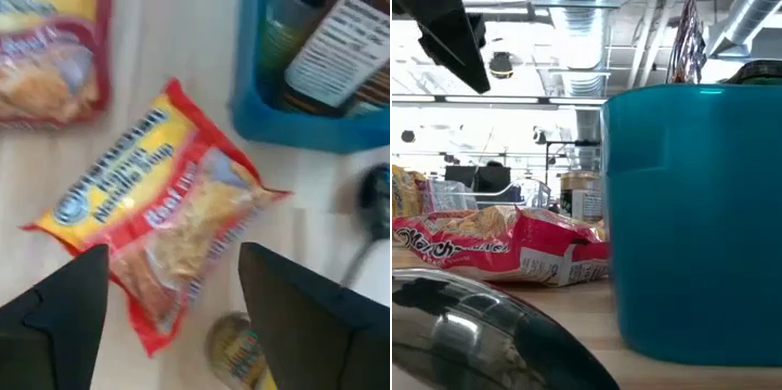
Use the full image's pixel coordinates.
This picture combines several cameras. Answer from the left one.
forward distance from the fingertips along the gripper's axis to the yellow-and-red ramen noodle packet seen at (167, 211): 103 mm
